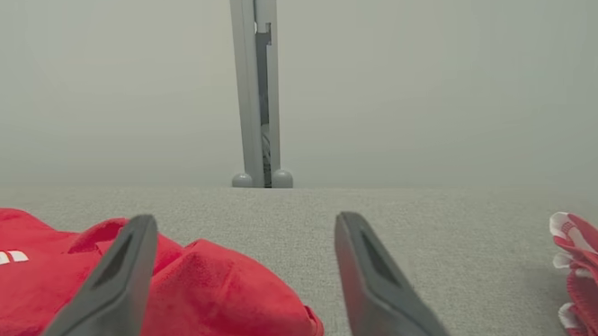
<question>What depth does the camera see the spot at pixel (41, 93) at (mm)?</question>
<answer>The depth is 756 millimetres.</answer>
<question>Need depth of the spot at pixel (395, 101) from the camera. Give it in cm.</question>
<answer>Close to 76.9 centimetres.</answer>
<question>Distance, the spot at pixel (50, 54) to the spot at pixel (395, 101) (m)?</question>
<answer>Roughly 0.592 metres in a straight line.</answer>
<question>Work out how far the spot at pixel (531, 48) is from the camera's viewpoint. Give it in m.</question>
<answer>Estimated at 0.727 metres.</answer>
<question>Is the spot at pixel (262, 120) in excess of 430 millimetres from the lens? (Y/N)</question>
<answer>Y</answer>
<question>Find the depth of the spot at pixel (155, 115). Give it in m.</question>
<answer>0.776 metres.</answer>
